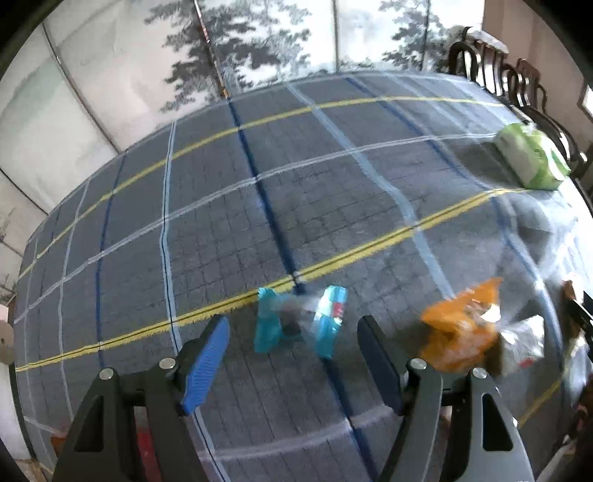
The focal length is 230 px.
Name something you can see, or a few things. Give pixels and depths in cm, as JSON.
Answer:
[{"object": "small blue snack packet", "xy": [301, 322], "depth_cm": 12.3}, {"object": "orange snack packet", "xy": [461, 330], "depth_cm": 9.2}]

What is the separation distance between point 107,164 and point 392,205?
46.7 cm

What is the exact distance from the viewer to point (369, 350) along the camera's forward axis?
8.9 cm

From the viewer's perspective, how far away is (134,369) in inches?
5.56

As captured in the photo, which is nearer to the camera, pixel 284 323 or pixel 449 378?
pixel 449 378

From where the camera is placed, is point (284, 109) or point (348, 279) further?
point (284, 109)

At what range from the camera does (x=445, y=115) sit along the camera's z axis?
243 millimetres

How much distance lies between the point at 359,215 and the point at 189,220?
0.15m

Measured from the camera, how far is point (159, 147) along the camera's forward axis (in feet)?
0.90

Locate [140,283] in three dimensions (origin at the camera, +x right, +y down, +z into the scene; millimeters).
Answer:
(-141, 25, 176)

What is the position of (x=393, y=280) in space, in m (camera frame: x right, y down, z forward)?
(0.072, 0.017, 0.152)

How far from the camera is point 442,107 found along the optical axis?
0.25 meters

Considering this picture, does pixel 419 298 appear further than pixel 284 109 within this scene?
No

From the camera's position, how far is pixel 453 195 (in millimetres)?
176

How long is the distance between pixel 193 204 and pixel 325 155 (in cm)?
14.2

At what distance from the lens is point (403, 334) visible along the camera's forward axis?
0.14m

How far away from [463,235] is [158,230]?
0.29 metres

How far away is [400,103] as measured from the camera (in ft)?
0.84
